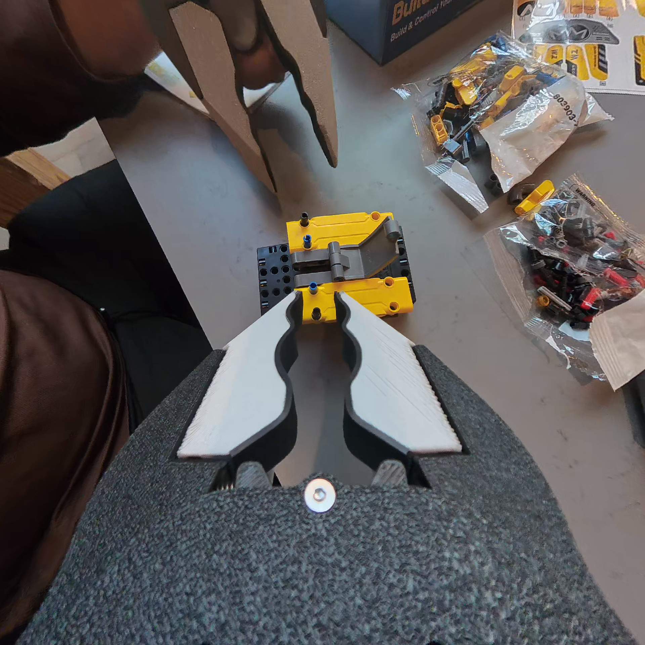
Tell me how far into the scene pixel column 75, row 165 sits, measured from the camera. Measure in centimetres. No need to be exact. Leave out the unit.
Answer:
117
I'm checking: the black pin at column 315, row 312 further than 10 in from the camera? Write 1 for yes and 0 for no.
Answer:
0
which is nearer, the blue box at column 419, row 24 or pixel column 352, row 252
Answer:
pixel column 352, row 252
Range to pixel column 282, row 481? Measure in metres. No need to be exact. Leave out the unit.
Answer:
0.18
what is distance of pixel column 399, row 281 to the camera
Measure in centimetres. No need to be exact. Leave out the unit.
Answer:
17
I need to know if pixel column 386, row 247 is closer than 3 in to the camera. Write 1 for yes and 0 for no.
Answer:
0
